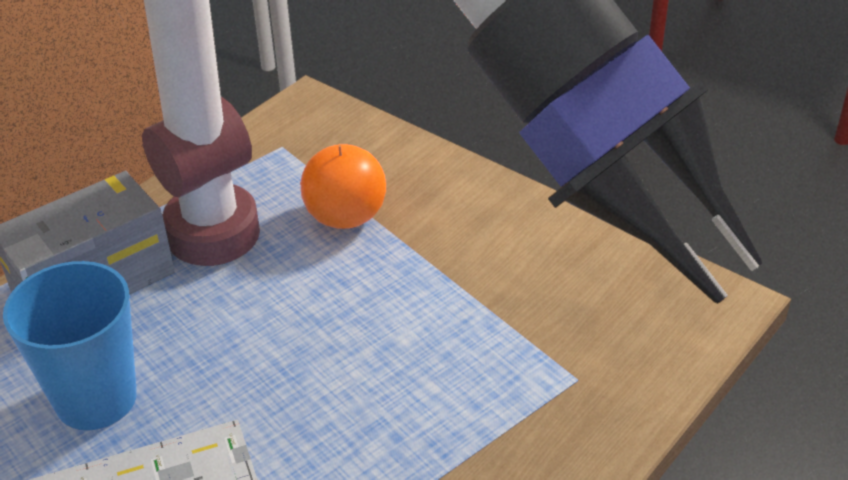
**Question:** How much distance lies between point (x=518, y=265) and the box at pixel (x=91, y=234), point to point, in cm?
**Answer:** 36.1 centimetres

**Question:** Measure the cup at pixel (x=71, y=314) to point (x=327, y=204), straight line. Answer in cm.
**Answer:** 23.9 centimetres

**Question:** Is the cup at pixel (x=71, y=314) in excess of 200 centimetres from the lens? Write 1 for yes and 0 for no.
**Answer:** 0

